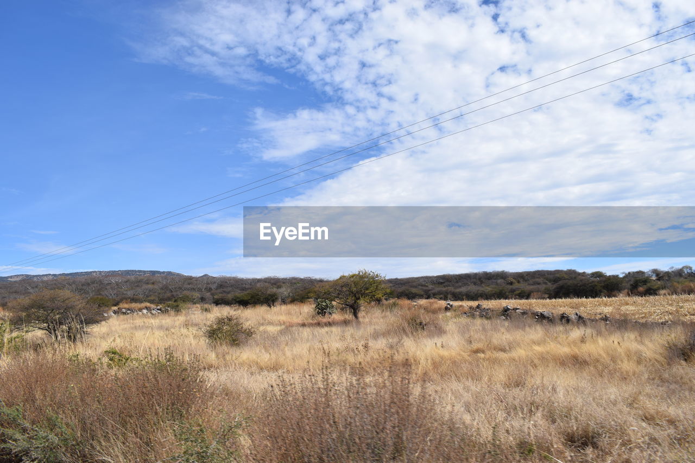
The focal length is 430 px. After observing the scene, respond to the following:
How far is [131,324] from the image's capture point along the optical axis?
21641mm

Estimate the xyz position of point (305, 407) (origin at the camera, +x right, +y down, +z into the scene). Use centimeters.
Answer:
(-36, 153, 373)

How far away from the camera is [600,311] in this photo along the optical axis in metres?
16.2

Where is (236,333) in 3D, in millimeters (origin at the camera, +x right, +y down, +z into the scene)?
(-3672, 3375, 14250)

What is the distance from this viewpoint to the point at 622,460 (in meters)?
3.79

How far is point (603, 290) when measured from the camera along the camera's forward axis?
1209 inches

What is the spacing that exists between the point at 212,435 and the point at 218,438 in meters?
0.48

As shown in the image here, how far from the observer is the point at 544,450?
408 cm

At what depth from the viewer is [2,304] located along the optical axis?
3784 centimetres

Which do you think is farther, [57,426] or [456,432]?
[57,426]

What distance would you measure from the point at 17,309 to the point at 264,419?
16517 millimetres

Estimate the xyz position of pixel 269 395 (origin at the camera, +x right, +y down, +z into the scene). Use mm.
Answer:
(-1021, 2156, 5648)

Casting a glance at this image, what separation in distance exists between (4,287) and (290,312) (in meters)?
64.2

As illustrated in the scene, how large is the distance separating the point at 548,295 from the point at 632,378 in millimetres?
32190

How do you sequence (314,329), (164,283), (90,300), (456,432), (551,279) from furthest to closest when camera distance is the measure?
1. (164,283)
2. (551,279)
3. (90,300)
4. (314,329)
5. (456,432)

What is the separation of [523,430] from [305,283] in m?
56.6

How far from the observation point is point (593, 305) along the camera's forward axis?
1873 centimetres

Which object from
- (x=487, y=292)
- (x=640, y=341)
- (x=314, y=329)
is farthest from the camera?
(x=487, y=292)

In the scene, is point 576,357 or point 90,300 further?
point 90,300

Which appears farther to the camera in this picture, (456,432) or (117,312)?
(117,312)

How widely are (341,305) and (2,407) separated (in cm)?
1871

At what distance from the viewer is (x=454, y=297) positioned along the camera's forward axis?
4266cm

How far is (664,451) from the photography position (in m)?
3.85
